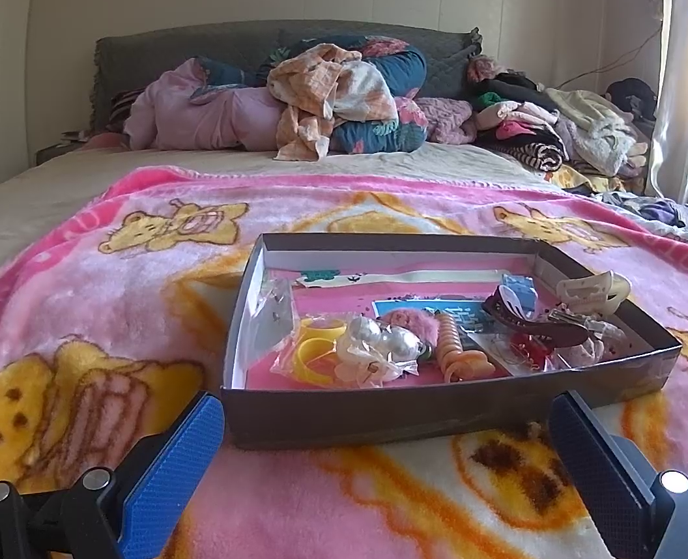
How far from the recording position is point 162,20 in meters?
1.831

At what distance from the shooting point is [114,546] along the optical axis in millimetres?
46

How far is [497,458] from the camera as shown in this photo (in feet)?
0.606

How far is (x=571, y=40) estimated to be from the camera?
6.399ft

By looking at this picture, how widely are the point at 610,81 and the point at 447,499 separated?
8.562 ft

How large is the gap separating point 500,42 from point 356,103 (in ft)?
4.923

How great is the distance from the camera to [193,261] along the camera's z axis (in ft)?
1.317

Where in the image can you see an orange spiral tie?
(451, 343)

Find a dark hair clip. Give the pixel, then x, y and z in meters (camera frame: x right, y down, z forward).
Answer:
[546, 329], at (0.136, 0.034, 0.245)

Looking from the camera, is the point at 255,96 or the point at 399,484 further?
the point at 255,96

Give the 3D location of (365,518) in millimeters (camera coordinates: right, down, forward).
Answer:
(7, 108, 158)

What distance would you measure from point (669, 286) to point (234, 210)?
60.8cm

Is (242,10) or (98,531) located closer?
(98,531)

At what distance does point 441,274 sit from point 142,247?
34.7 cm

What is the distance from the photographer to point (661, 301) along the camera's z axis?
0.347m

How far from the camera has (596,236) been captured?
0.558 metres

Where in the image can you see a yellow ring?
(311,352)

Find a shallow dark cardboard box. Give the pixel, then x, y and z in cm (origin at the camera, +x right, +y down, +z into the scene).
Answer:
(417, 415), at (3.6, 6.8, 18.9)

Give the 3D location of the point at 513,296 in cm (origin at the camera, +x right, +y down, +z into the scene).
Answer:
(13.3, 1.3, 29.7)

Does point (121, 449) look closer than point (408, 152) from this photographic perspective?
Yes

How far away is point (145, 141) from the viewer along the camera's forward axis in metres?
1.386
